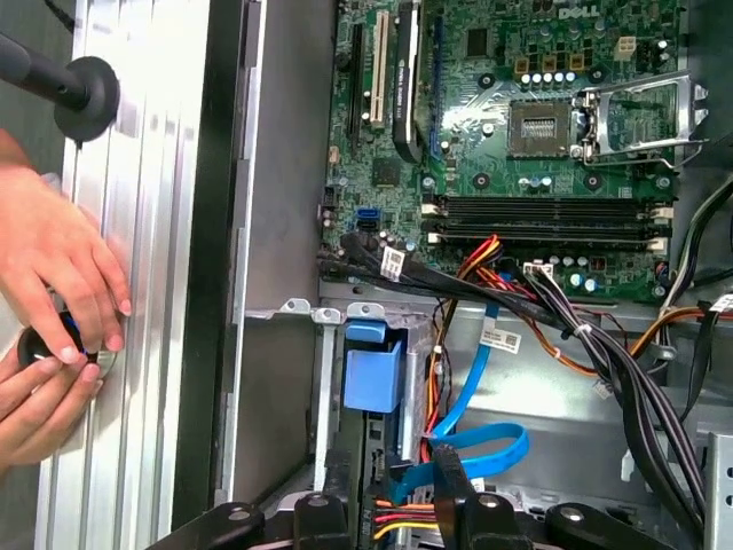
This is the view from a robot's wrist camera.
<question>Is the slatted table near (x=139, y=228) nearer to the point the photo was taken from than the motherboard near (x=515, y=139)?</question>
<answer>No.</answer>
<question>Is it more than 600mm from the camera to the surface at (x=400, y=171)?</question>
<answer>No.</answer>
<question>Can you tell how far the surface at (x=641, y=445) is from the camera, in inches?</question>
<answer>Roughly 8.1in.</answer>
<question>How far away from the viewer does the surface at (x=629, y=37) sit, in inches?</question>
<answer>Roughly 11.7in.</answer>
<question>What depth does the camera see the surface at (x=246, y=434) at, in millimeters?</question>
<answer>Roughly 258mm.</answer>
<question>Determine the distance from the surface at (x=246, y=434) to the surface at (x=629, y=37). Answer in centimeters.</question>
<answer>Roughly 34.8cm.</answer>
